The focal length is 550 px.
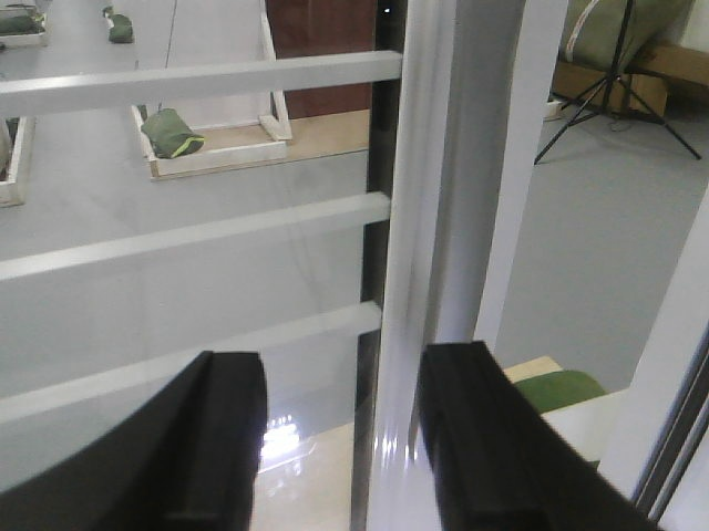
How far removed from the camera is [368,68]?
0.259 metres

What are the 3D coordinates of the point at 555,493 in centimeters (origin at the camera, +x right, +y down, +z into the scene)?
(2.8, 3.3, 7.3)

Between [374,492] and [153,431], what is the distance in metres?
0.318

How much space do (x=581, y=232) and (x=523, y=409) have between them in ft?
5.205

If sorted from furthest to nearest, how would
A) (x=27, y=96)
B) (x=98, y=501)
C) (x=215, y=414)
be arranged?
(x=27, y=96), (x=215, y=414), (x=98, y=501)

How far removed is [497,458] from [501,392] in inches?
0.65

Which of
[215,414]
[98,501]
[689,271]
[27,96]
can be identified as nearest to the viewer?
[98,501]

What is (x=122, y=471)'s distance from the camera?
0.074m

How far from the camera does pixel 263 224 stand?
286mm

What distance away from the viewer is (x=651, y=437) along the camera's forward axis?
61.2 cm

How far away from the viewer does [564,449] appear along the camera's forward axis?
0.084 meters

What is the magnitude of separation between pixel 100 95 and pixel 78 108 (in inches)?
0.40

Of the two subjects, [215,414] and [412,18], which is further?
[412,18]

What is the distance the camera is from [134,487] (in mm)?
72

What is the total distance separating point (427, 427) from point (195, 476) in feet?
0.145

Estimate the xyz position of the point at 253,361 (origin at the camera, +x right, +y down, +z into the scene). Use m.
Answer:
(-0.018, 0.023, 0.110)

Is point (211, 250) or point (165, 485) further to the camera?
point (211, 250)

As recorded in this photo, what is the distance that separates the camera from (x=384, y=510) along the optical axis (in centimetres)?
39.2

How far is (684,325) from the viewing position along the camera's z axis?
1.827ft

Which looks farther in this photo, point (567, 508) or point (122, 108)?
point (122, 108)

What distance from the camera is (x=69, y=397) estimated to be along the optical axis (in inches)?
11.17

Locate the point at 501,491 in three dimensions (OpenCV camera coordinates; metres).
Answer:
(0.021, 0.033, 0.074)

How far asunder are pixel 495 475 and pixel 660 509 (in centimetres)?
71.4
